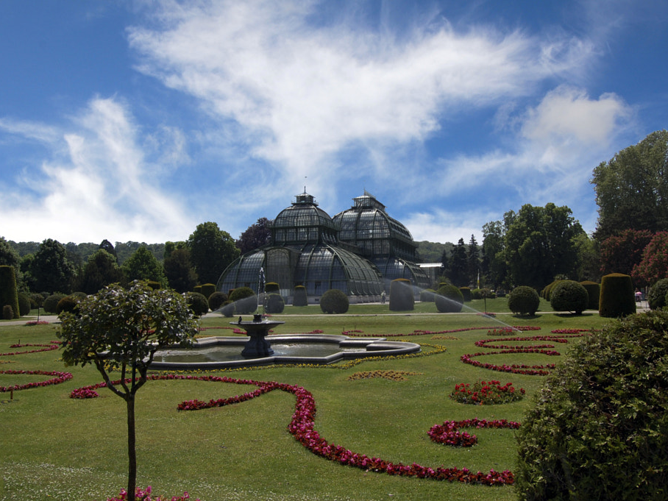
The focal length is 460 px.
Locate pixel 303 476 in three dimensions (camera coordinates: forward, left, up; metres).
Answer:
(5.87, 0.39, -2.90)

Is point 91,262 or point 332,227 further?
point 332,227

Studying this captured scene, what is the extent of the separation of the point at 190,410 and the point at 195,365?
191 inches

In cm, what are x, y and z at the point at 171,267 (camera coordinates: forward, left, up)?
(6425, 2264, -237)

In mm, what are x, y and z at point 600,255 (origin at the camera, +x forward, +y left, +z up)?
(47553, -28383, -560)

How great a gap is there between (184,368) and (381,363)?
597 centimetres

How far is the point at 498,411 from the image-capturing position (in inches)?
327

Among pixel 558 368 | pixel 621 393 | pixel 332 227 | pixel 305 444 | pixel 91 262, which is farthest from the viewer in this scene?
pixel 332 227

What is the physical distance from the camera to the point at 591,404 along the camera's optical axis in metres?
3.38

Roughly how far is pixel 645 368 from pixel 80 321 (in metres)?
5.32

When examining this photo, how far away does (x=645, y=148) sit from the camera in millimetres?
47087

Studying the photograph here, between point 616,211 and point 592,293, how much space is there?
19.5 meters

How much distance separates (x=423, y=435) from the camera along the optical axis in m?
7.22

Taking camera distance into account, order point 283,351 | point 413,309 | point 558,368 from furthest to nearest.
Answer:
point 413,309, point 283,351, point 558,368

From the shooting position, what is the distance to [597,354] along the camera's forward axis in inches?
145

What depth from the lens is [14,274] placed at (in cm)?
3814

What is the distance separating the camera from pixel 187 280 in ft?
212

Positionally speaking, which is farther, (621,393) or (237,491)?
(237,491)

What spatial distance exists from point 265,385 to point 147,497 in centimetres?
606

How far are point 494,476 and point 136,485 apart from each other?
4417 millimetres

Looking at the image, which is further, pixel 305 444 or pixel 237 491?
pixel 305 444

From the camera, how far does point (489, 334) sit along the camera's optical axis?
21244 mm

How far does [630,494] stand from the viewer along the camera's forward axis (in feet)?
10.2
